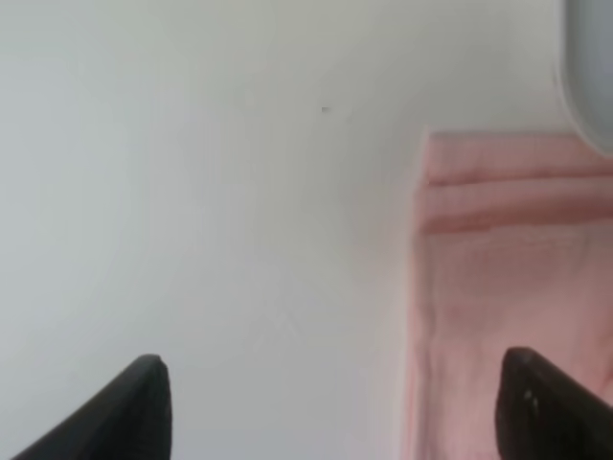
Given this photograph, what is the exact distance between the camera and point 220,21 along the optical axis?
0.547 feet

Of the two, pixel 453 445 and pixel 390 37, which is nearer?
pixel 390 37

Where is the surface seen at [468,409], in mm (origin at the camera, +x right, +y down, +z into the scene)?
(57, 64, 206)

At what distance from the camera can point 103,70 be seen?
17.1cm

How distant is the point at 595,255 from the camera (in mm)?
189

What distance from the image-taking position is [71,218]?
186mm

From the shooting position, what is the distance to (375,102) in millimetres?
174

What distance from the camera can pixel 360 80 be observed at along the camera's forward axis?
172 mm

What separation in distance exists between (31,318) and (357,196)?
0.116 m

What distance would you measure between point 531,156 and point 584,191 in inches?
0.81

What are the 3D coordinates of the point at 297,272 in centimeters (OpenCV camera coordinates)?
(-0.3, 1.5, 19.2)

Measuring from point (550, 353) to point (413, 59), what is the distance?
110mm

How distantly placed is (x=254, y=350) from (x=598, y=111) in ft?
0.433

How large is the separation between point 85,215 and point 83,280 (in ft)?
0.074

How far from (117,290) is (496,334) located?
128 millimetres

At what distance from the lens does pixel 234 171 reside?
0.181 meters

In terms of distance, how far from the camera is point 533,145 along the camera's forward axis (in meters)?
0.178

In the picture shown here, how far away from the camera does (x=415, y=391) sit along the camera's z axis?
0.204m

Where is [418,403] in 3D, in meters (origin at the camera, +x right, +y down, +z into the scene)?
(0.040, 0.062, 0.206)
